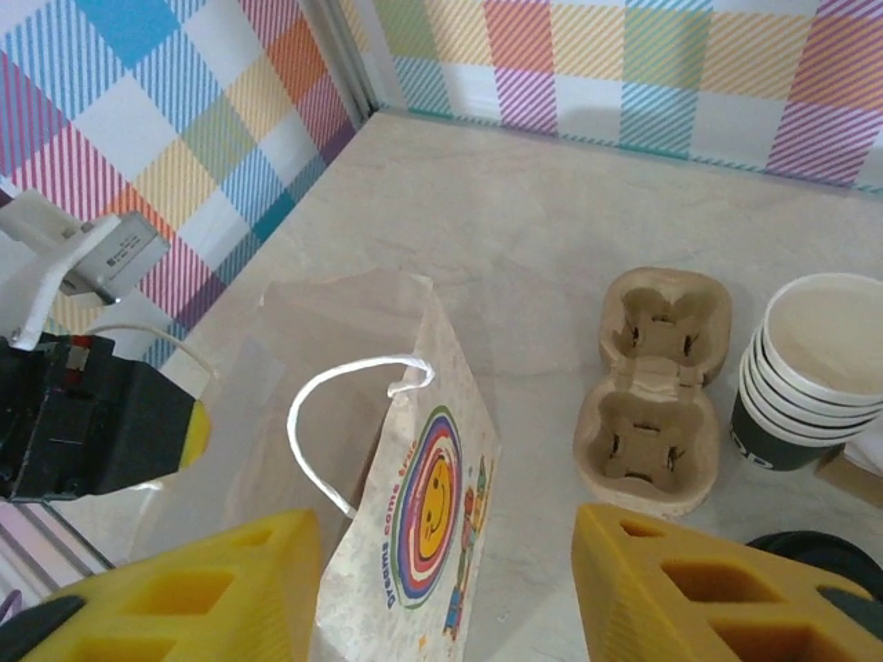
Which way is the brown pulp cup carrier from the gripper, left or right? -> right
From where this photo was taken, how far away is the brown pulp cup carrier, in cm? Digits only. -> 46.4
